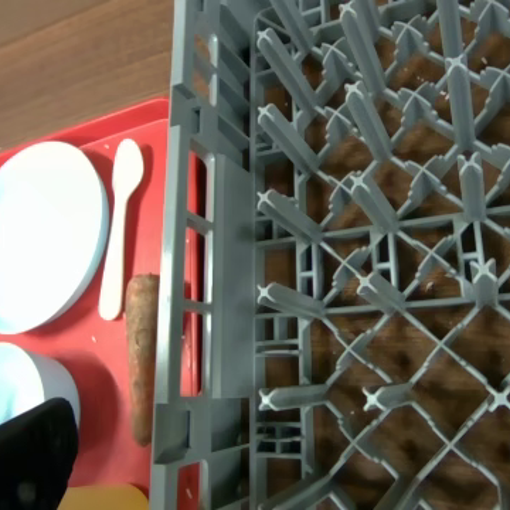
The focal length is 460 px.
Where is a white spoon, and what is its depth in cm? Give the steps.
Location: (126, 162)
Opposite edges: (109, 320), (132, 141)
Size in the image = √((132 − 109)² + (320 − 141)²) = 180 px
Physical size ≈ 15.8 cm
Distance from the camera = focal length × physical size ÷ size in the image = 460 × 15.8 ÷ 180 = 40.4 cm
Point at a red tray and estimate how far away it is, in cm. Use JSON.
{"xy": [82, 340], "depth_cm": 39.2}
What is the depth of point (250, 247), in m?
0.329
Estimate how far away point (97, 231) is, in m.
0.399
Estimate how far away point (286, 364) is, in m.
0.311
